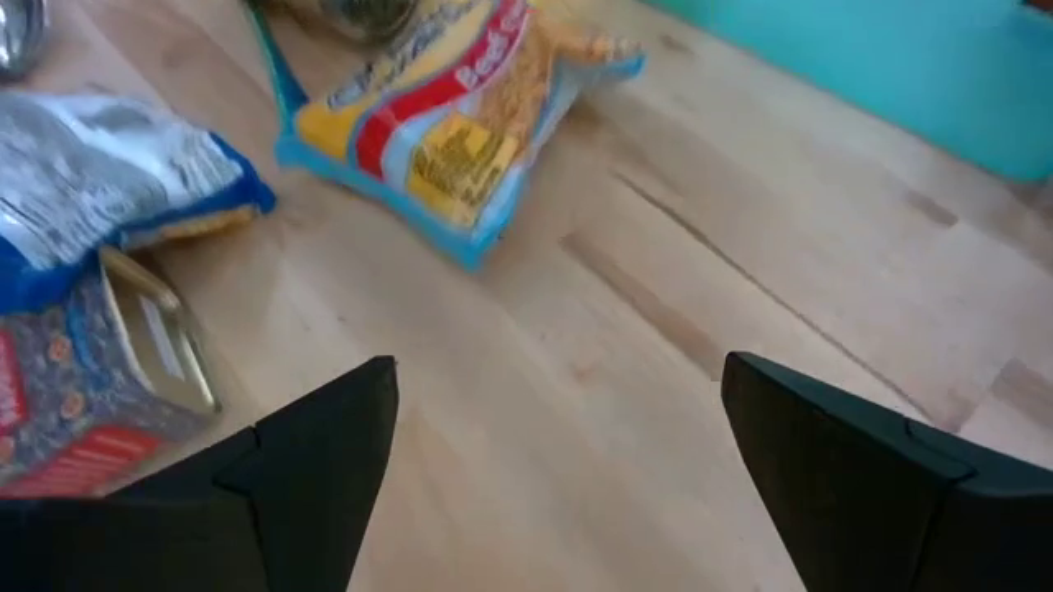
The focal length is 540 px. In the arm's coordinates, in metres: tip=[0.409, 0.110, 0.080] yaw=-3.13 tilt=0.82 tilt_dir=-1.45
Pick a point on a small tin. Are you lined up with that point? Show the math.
Small tin: at (99, 387)
Spot straight below the gripper: (581, 455)
Error right in the image ~ -0.145 m
Error up in the image ~ 0.012 m
Image right, in the arm's axes = (cos(yaw), sin(yaw)) = (cos(-3.13), sin(-3.13)) = (-1.000, -0.012)
Image up, in the arm's axes = (-sin(yaw), cos(yaw)) = (0.012, -1.000)
Move = error right * image right + error up * image up = -0.145 * (-1.000, -0.012) + 0.012 * (0.012, -1.000) = (0.145, -0.010) m
New position = tip + move = (0.409, 0.110) + (0.145, -0.010) = (0.554, 0.100) m
Distance to move = sqrt(0.145**2 + (-0.010)**2) = 0.145 m
Lined up (within 0.02 m)? 0.145 >= 0.02, so no
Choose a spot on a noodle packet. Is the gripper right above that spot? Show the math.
Noodle packet: at (453, 122)
Spot straight below the gripper: (581, 455)
Error right in the image ~ -0.042 m
Error up in the image ~ 0.111 m
Image right, in the arm's axes = (cos(yaw), sin(yaw)) = (cos(-3.13), sin(-3.13)) = (-1.000, -0.012)
Image up, in the arm's axes = (-sin(yaw), cos(yaw)) = (0.012, -1.000)
Move = error right * image right + error up * image up = -0.042 * (-1.000, -0.012) + 0.111 * (0.012, -1.000) = (0.043, -0.110) m
New position = tip + move = (0.409, 0.110) + (0.043, -0.110) = (0.452, 0.000) m
Distance to move = sqrt(0.043**2 + (-0.110)**2) = 0.118 m
Lined up (within 0.02 m)? 0.118 >= 0.02, so no
